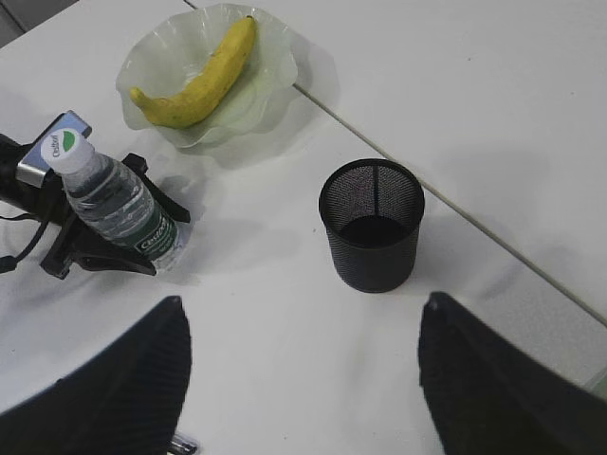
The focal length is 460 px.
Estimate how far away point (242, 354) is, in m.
0.429
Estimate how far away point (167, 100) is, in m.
0.536
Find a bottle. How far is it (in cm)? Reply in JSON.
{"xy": [106, 193], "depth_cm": 39.3}
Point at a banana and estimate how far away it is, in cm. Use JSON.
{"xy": [177, 111], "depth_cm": 53.8}
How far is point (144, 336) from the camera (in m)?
0.094
